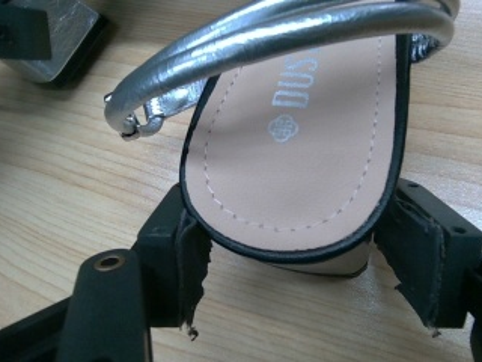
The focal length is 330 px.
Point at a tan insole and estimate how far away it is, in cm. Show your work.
Position in the image: (286, 162)
Edge pixels: (190, 144), (392, 144)
Apparent size = 392 - 190 = 202 px
Real size ≈ 4.6 cm
Distance from the camera = focal length * real size / apparent size = 330 * 4.6 / 202 = 7.5 cm
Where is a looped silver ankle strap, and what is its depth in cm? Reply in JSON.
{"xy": [271, 27], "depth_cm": 5.2}
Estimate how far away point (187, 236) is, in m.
0.071
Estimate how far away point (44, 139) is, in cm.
17.8
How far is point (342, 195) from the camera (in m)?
0.064
